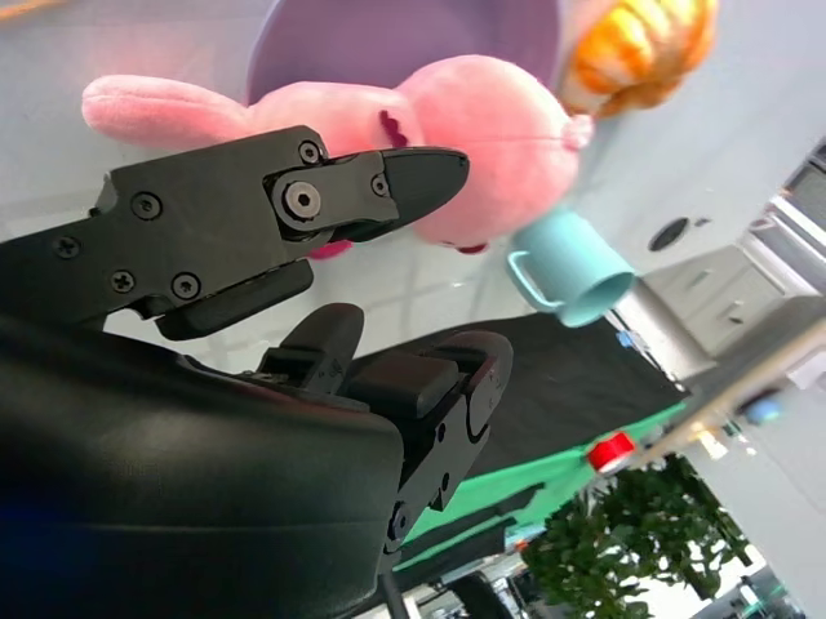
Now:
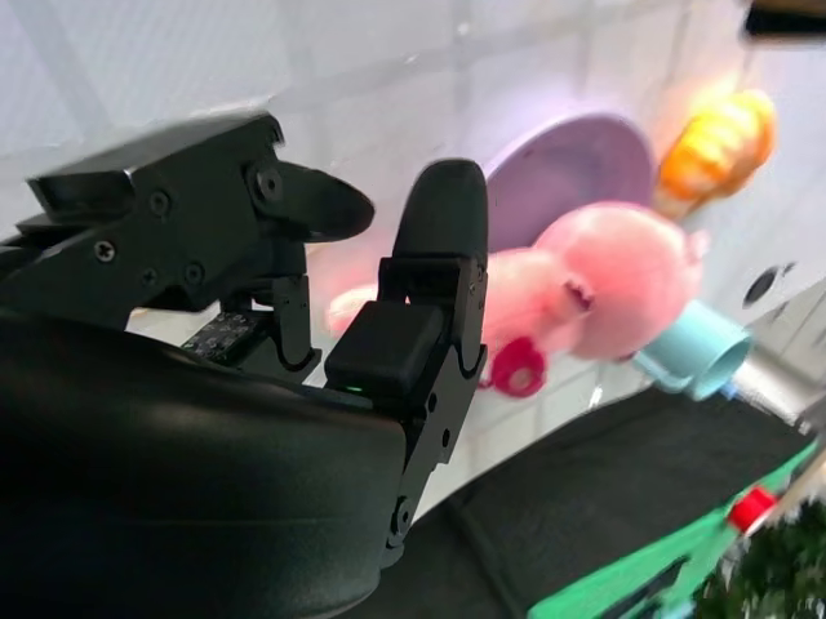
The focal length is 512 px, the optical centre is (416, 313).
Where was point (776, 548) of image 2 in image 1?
[636, 490]
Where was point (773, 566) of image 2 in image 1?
[629, 505]
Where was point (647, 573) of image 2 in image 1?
[501, 492]
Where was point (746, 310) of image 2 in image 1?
[648, 253]
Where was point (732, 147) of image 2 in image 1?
[659, 33]
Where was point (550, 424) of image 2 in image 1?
[420, 329]
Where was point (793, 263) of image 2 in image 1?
[706, 219]
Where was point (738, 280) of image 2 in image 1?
[646, 220]
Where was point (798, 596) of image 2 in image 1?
[643, 531]
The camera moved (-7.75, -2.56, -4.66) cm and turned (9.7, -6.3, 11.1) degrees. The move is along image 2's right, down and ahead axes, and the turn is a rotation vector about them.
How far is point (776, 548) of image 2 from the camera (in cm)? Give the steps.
Same point in image 1: (636, 490)
Lens distortion: small
Without the rotation = (636, 490) rotated by (-9.7, 6.3, -11.1) degrees = (770, 549)
Disparity in x = 770 - 776 = -6 px, too small to triangulate
Depth ≈ 257.4 cm
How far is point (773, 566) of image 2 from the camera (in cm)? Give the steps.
Same point in image 1: (629, 505)
Lens distortion: small
Without the rotation = (629, 505) rotated by (-9.7, 6.3, -11.1) degrees = (766, 568)
Disparity in x = 766 - 773 = -7 px, too small to triangulate
Depth ≈ 257.4 cm
